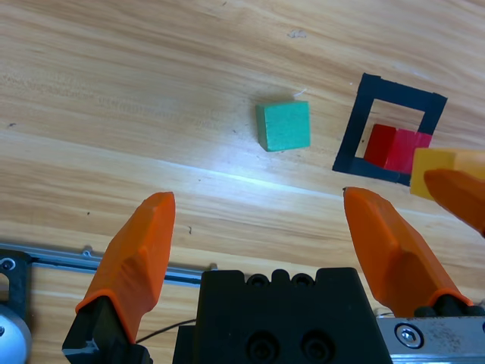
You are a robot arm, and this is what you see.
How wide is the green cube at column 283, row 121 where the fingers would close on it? Around 1.8 inches, I'd say.
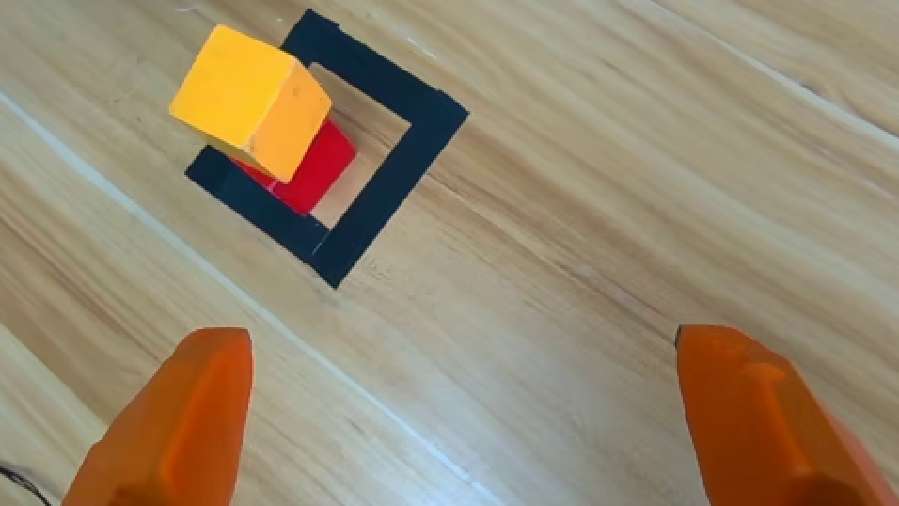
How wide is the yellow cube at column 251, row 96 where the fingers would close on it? Around 2.1 inches, I'd say.
